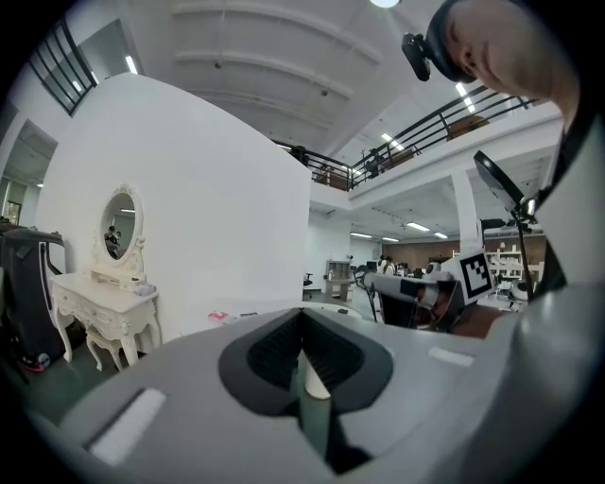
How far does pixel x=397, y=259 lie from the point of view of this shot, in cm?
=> 580.6 centimeters
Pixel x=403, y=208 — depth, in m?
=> 3.341 meters
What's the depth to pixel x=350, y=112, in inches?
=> 133.4 inches
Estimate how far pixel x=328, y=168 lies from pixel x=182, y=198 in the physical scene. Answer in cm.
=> 340.2 centimeters
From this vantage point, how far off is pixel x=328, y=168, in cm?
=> 345.4 centimeters
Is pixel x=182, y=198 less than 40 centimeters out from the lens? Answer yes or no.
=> no
